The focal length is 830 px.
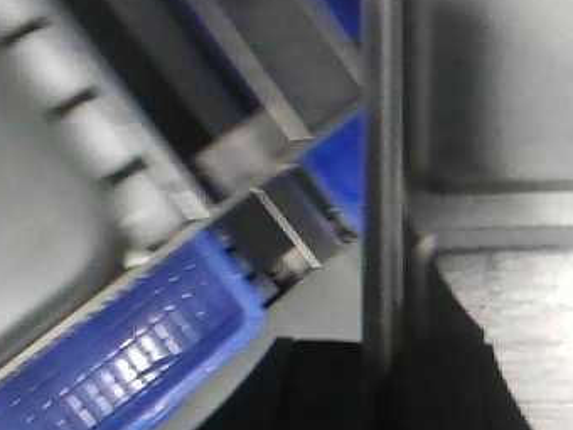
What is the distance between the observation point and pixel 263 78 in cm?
33.2

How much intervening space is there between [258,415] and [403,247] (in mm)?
47

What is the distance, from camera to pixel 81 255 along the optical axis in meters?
0.318

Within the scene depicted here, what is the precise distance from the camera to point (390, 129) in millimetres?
112

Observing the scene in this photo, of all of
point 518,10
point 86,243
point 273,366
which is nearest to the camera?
point 273,366

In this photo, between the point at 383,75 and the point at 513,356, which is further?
the point at 513,356

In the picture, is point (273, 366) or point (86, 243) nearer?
point (273, 366)

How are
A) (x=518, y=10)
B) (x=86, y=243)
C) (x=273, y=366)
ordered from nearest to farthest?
1. (x=273, y=366)
2. (x=518, y=10)
3. (x=86, y=243)

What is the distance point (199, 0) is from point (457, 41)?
0.204 m

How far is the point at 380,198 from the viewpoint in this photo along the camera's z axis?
0.373 ft

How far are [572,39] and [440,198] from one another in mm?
39

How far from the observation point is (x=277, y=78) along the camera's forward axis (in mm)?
330

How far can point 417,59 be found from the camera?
0.504 feet

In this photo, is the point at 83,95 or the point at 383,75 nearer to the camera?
the point at 383,75

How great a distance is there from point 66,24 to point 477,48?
0.704ft

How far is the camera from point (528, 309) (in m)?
0.164

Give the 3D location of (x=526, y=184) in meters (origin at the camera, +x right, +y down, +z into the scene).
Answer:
(0.047, -0.006, 0.160)

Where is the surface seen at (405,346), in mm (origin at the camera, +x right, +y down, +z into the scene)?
(15, 16, 102)

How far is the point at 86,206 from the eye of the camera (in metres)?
0.321

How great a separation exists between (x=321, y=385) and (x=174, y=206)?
22.8cm

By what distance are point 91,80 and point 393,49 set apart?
9.08 inches

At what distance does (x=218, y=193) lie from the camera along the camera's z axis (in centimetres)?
32.4

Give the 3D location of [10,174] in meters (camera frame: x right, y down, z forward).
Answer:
(-0.103, -0.015, 0.326)
